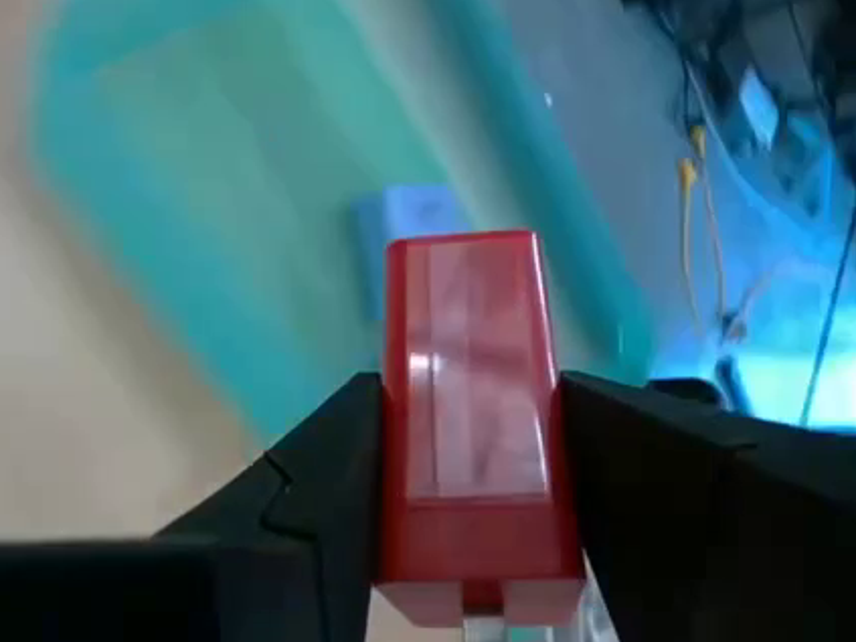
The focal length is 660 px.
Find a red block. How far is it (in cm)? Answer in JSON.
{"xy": [480, 551], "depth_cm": 8.4}
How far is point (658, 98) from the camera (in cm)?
248.7
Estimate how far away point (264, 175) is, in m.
0.272
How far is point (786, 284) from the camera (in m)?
3.060
